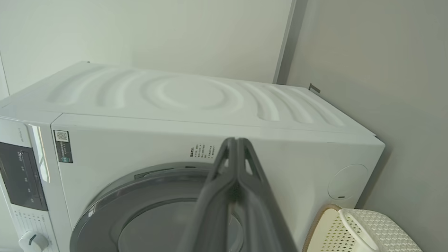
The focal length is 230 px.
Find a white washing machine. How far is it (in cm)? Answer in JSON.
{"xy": [105, 137], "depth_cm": 40.0}
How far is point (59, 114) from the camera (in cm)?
40.0
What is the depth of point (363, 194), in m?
0.562
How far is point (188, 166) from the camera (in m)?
0.443
